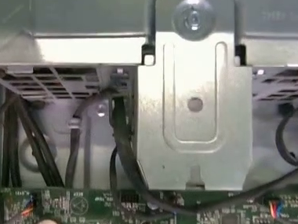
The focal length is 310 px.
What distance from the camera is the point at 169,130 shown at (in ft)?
0.43

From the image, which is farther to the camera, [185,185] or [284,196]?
[284,196]

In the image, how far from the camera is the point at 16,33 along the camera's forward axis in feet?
0.44

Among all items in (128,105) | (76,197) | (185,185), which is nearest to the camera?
(185,185)

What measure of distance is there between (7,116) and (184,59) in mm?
145

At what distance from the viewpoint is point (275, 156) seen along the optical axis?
0.23 m

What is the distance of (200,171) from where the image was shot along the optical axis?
0.13 metres

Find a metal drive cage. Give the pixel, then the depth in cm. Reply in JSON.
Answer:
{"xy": [194, 72], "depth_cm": 13.7}

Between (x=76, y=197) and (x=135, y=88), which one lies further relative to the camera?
(x=76, y=197)

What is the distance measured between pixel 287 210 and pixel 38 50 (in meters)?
0.19

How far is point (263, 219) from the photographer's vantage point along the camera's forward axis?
0.703ft

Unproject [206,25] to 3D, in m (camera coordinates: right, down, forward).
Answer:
(0.024, -0.036, 0.140)

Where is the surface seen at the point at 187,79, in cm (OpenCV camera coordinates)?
(1.6, -1.3, 13.6)

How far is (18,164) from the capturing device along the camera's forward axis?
216 millimetres

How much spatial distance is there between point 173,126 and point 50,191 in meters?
0.11

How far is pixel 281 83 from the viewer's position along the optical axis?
0.18 meters

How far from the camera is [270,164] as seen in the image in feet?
0.77

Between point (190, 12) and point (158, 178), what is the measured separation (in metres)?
0.07
